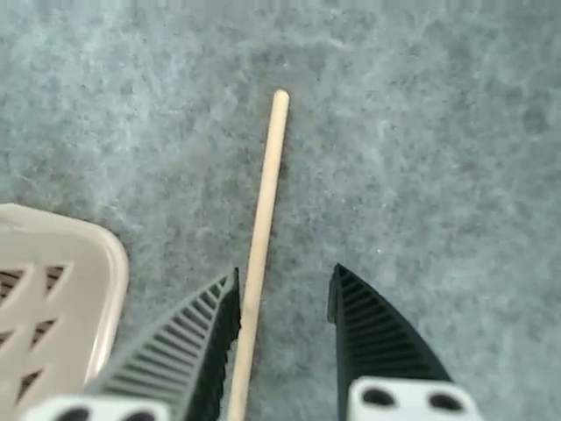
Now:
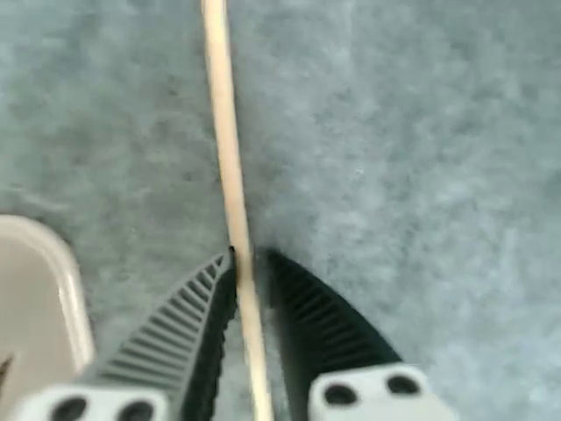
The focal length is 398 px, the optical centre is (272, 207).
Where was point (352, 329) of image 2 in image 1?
on the gripper
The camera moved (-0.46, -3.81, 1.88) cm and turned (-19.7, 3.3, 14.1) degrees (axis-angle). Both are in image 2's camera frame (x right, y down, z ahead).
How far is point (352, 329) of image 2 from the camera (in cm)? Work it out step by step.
In image 1: it moves with the camera, so can't triangulate
Depth by eye ≈ 8.9 cm
